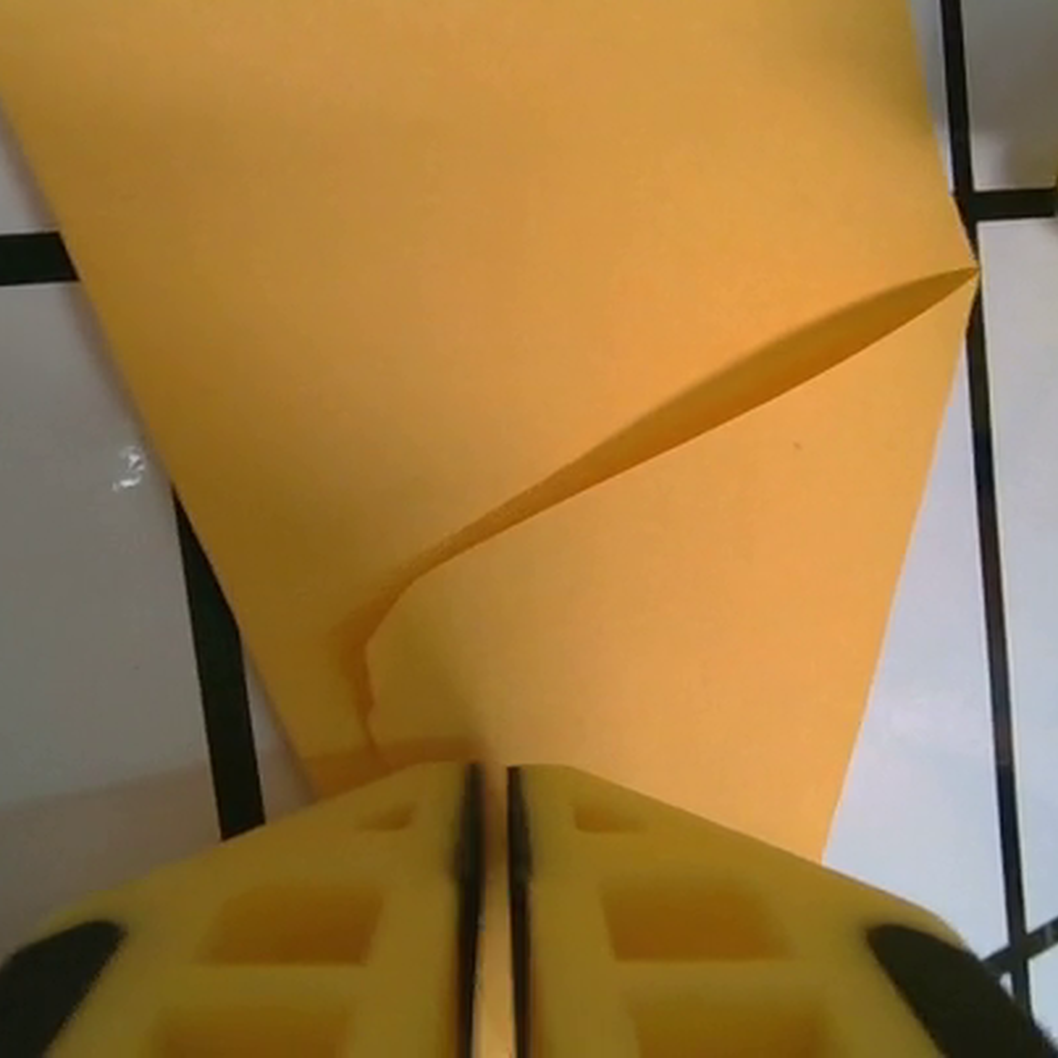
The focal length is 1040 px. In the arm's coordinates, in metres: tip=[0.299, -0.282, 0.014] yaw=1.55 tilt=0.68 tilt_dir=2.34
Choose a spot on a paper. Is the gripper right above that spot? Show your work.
Paper: pixel (513, 269)
Where the gripper would land: (462, 791)
Gap right in the picture ≈ 0.004 m
Gap up in the picture ≈ 0.050 m
Picture right, in the arm's axes = (cos(yaw), sin(yaw)) = (cos(1.55), sin(1.55)) = (0.021, 1.000)
Picture up, in the arm's axes = (-sin(yaw), cos(yaw)) = (-1.000, 0.021)
Move = gap right × picture right + gap up × picture up = 0.004 × (0.021, 1.000) + 0.050 × (-1.000, 0.021) = (-0.050, 0.005) m
New position = tip + move = (0.299, -0.282) + (-0.050, 0.005) = (0.249, -0.277) m
Distance to move = √((-0.050)² + 0.005²) = 0.050 m
Lined up (within 0.02 m)? 0.050 ≥ 0.02, so no
